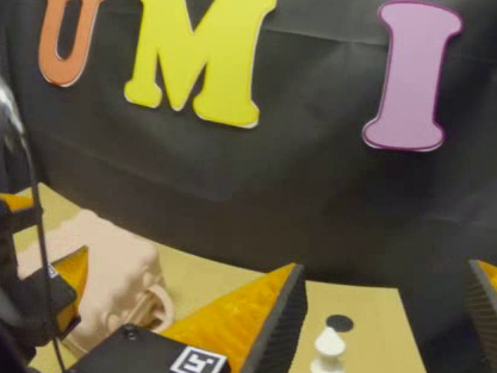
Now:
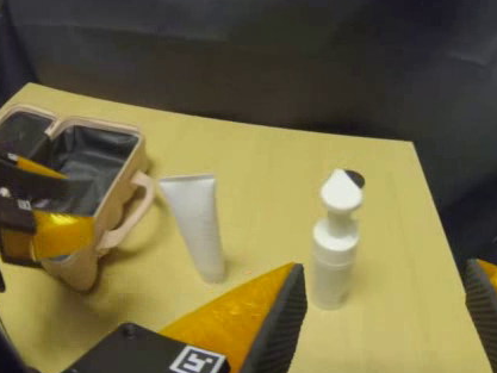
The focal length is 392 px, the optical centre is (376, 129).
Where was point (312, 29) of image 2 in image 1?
[305, 197]
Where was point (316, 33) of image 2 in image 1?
[309, 201]
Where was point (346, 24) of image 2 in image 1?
[334, 194]
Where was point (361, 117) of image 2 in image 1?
[351, 270]
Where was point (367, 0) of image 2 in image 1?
[352, 173]
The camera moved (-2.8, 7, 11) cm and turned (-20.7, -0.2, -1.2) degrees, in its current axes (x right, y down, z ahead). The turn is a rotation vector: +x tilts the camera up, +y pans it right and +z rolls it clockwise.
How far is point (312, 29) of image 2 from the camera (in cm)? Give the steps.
Same point in image 1: (305, 197)
Lens distortion: too large to triangulate
Depth ~ 65.3 cm
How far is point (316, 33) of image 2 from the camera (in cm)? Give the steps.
Same point in image 1: (309, 201)
Lens distortion: too large to triangulate
Depth ~ 66.0 cm
